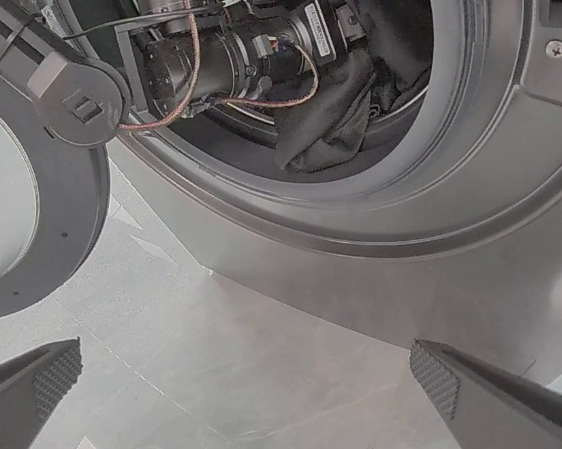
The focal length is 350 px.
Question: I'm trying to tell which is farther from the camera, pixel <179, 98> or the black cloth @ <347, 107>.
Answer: the black cloth @ <347, 107>

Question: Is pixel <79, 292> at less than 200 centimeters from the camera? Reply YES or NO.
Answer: YES

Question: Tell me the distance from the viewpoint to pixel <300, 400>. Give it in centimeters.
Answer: 49.8 centimeters

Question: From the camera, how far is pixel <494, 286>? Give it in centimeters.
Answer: 26.3 centimeters

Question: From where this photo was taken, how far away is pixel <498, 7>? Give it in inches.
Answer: 4.5 inches

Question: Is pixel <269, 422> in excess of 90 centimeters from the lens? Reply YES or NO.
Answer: NO

